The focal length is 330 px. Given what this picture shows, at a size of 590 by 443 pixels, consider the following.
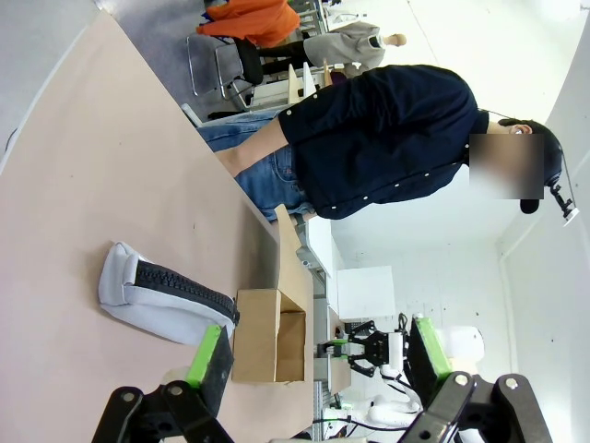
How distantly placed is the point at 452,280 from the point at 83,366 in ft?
11.934

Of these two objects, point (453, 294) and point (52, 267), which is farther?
point (453, 294)

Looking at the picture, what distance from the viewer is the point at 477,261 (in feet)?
10.849

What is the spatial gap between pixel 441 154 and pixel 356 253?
9.853 feet

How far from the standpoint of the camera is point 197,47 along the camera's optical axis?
92.17 inches

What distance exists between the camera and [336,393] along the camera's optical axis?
233.2cm

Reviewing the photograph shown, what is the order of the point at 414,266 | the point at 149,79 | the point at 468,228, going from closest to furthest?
the point at 149,79 < the point at 468,228 < the point at 414,266

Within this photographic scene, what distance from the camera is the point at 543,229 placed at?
2202mm

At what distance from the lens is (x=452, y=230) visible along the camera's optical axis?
10.178 feet

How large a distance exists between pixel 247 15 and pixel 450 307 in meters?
3.316

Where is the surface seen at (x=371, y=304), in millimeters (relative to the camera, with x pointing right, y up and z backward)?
(572, -580, -2409)

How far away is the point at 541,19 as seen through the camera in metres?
1.670

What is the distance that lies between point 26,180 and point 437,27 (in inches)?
108.97

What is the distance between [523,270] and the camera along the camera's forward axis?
2679mm

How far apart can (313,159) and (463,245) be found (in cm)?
316.8

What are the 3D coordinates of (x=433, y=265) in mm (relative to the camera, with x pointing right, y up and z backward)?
(1520, -426, -3443)

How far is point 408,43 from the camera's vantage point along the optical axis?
2.396m

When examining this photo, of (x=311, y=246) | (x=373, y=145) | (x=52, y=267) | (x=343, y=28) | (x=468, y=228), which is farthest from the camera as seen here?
(x=468, y=228)

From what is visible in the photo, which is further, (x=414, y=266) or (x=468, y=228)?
(x=414, y=266)

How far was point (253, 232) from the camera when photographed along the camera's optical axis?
30.53 inches

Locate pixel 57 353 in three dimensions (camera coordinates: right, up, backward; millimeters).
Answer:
(-228, -121, -245)

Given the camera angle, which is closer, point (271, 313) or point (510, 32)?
point (271, 313)

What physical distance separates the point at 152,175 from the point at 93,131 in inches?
4.71
